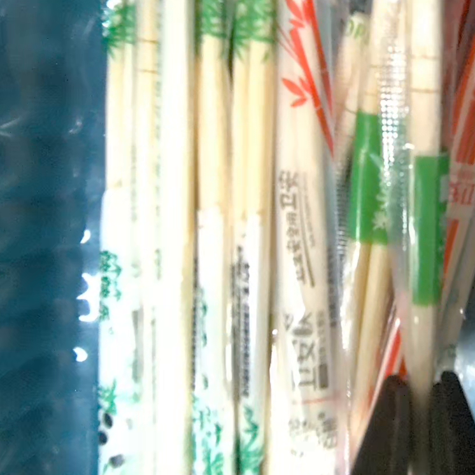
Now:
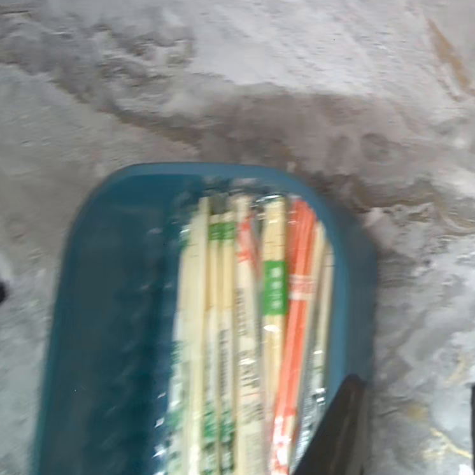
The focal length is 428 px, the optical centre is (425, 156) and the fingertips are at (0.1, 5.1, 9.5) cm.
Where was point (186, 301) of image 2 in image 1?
[129, 172]
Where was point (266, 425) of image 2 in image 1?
[348, 460]
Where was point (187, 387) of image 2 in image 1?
[146, 359]
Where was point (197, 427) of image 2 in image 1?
[176, 444]
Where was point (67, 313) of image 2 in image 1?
out of view
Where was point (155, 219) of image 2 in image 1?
out of view
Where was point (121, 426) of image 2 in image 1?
out of view
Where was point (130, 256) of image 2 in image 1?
out of view
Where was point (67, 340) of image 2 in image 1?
out of view
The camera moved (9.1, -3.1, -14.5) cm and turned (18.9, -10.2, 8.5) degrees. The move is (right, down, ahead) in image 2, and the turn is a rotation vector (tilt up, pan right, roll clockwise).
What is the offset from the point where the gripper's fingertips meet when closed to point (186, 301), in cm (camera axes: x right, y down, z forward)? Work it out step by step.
In image 1: (129, 172)
Lens distortion: small, but non-square pixels can throw off triangulation
Depth by eye: about 24.7 cm
Right of the camera: about -13.8 cm
Down from the camera: about 7.8 cm
From the fingertips = (right, down, depth) - fingertips = (-13.8, 7.8, 24.7) - (0.1, 5.1, 9.5) = (-13.9, 2.7, 15.2) cm
Is that point where the fingertips would close? no
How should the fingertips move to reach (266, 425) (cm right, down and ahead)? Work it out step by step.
In image 1: (348, 460)
Lens distortion: small
Without the rotation = (348, 460) rotated by (-18.9, 10.2, -8.5) degrees = (487, 752)
Disparity in y = 752 - 425 = 327 px
Pixels from centre = 752 - 156 = 596 px
Depth = (focal length * move down - pixels from centre * move ahead) / disparity = (428 * (-3.1) - 596 * (-14.5)) / 327 = (-1326.8 - (-8642)) / 327 = 7315.2 / 327 = 22.4 cm
Right of the camera: about -8.3 cm
Down from the camera: about 13.2 cm
From the fingertips = (right, down, depth) - fingertips = (-8.3, 13.2, 22.4) - (0.1, 5.1, 9.5) = (-8.4, 8.1, 12.9) cm
Is that point where the fingertips would close? no
